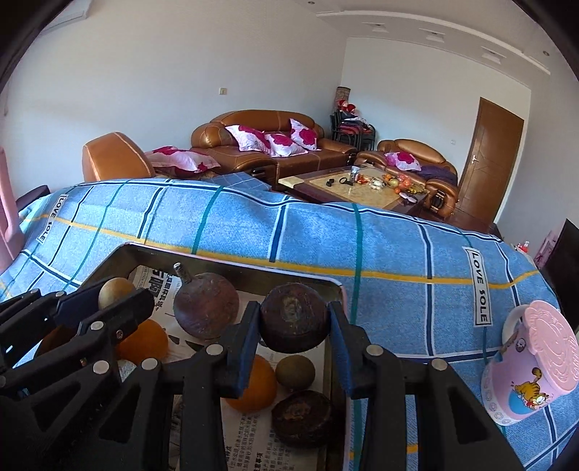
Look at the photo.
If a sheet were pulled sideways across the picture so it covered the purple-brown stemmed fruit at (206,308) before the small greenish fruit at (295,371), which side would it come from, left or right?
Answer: Left.
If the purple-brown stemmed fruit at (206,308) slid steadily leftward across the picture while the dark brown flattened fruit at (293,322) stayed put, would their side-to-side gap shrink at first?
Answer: No.
